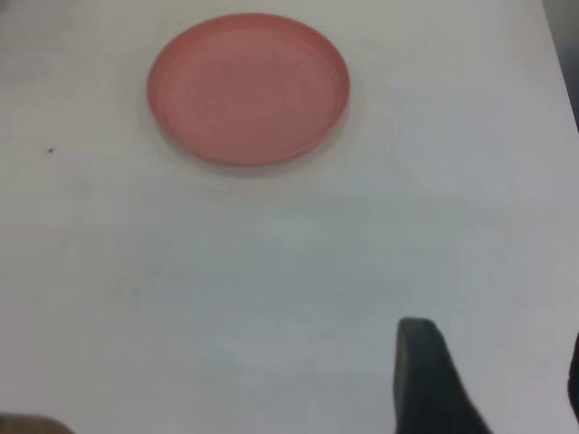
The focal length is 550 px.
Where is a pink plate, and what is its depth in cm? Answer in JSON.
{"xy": [250, 88], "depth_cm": 57.3}
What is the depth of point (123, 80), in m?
0.584
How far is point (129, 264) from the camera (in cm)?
47.6
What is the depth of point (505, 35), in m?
0.616
